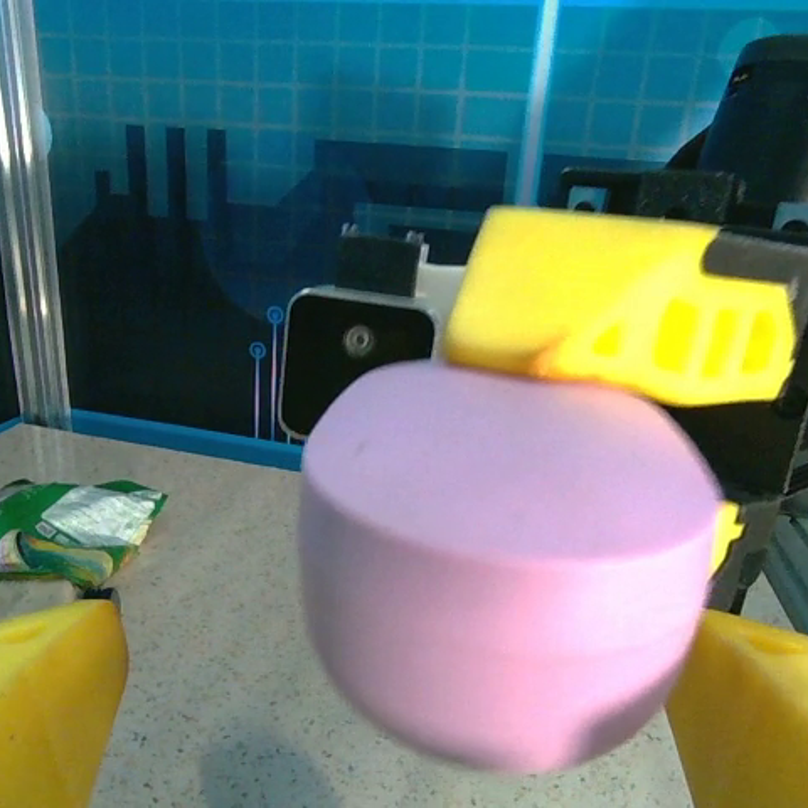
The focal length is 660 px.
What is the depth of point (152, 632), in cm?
39.3
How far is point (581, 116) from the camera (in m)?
0.539
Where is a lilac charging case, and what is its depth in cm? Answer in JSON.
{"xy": [507, 534], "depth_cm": 5.8}
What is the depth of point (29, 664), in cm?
7.4
